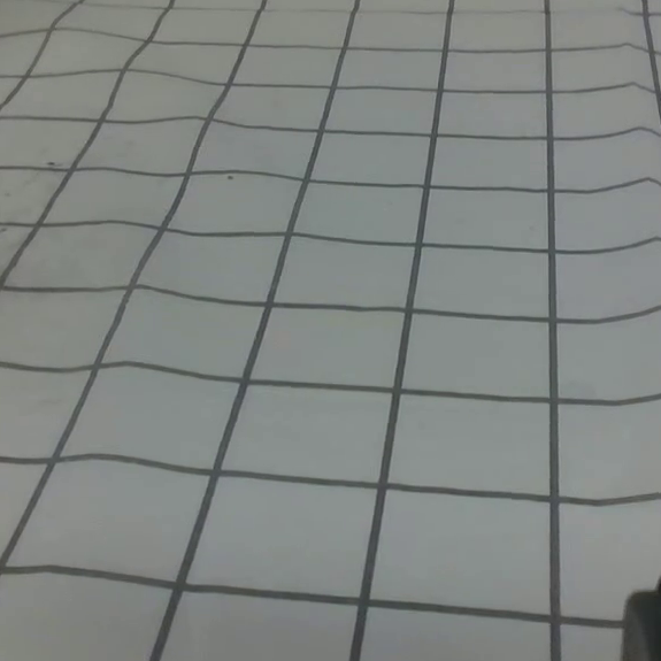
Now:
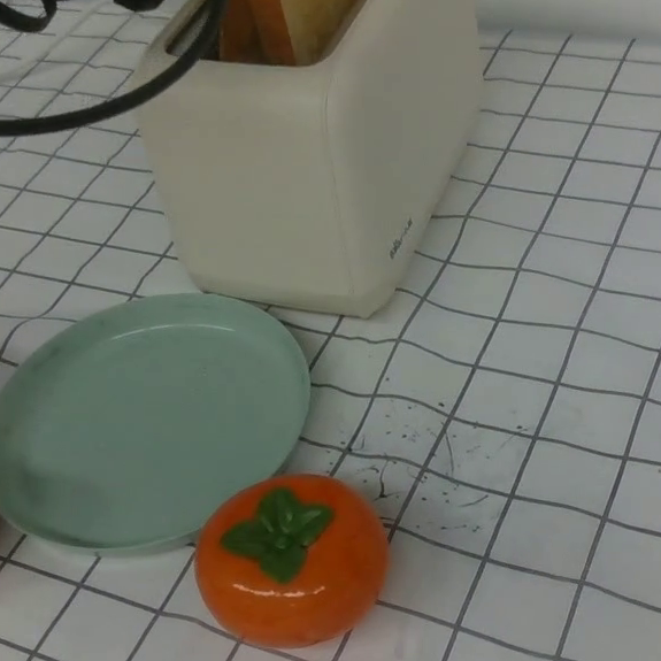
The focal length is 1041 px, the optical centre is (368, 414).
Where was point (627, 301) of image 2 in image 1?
[185, 48]
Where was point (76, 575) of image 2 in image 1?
out of view
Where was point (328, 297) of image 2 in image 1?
out of view
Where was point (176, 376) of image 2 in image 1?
out of view
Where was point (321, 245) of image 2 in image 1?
out of view
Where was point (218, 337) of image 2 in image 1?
out of view
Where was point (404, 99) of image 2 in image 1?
out of view
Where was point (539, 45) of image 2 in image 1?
out of view
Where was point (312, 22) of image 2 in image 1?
out of view
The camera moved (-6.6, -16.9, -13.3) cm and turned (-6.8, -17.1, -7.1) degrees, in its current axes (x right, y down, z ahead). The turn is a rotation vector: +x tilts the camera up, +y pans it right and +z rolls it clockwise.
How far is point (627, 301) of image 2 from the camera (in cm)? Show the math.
Match in image 1: (185, 48)
Lens distortion: small
Corrected for the turn = (185, 48) rotated by (6.8, 17.1, 7.1) degrees = (554, -99)
Disparity in y = -99 - 301 = -400 px
Pixels from centre = -99 - 414 = -513 px
Depth = (focal length × move down - pixels from centre × move ahead) / disparity = (1041 × (-16.9) - (-513) × (-13.3)) / (-400) = (-17592.9 - 6822.9) / (-400) = -24415.8 / (-400) = 61.0 cm
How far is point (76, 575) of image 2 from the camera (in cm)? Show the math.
Match in image 1: out of view, so can't triangulate
Depth ≈ 54.5 cm
